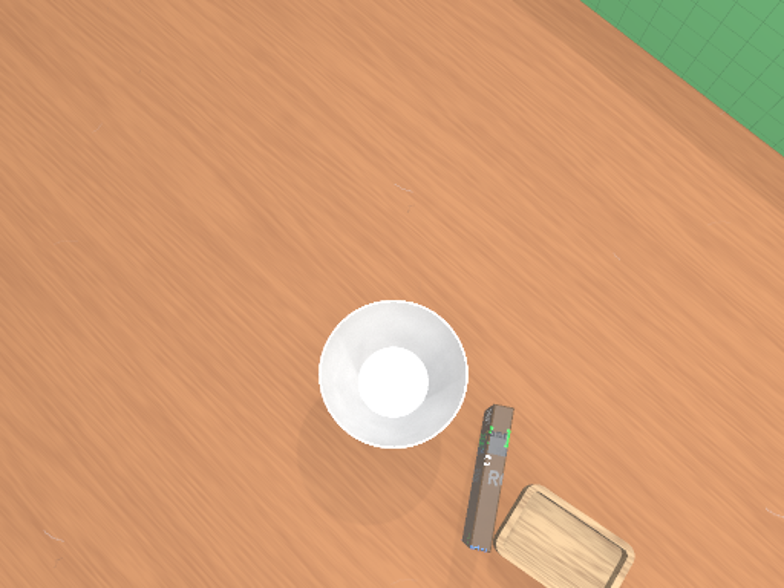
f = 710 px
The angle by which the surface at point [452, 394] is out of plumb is 24°.
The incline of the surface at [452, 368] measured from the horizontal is 65°.
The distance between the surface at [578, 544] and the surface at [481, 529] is 0.08 m.
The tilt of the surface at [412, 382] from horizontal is 0°.
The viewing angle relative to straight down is 14°.
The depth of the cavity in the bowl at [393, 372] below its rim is 0.04 m.
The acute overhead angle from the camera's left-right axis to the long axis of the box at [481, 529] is 78°.
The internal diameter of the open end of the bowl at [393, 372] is 0.08 m.
